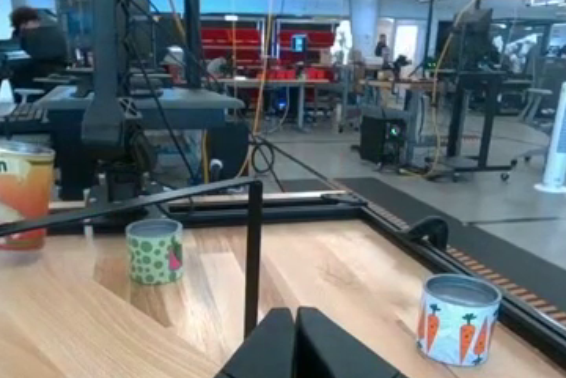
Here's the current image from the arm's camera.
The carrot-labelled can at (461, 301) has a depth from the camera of 43.6 cm.
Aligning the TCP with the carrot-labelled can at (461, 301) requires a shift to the right.
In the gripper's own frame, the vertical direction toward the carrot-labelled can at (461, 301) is down.
